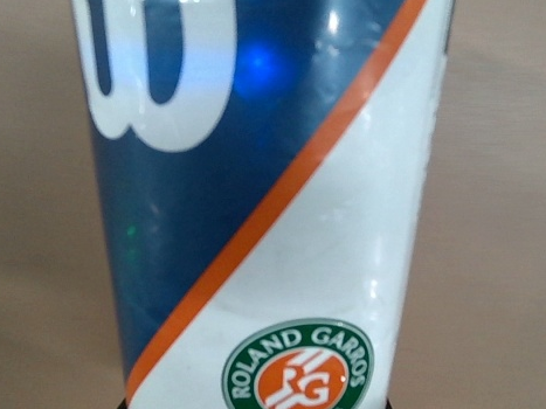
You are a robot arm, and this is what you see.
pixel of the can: (276, 210)
